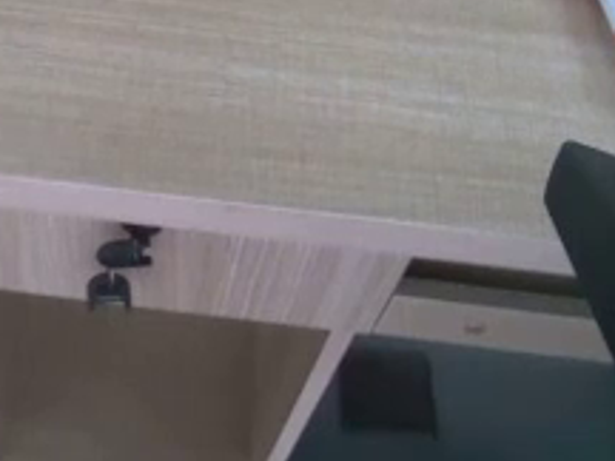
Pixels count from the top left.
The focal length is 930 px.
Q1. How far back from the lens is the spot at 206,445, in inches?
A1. Approx. 39 inches.

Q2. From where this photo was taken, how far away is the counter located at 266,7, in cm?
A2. Approx. 52 centimetres.

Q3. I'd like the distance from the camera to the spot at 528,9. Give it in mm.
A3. Approx. 558 millimetres.

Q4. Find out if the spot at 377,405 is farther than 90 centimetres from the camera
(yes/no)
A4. Yes.

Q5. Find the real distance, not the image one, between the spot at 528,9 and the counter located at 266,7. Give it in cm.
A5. Approx. 15 centimetres.

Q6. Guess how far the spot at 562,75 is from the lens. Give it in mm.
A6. Approx. 534 millimetres.

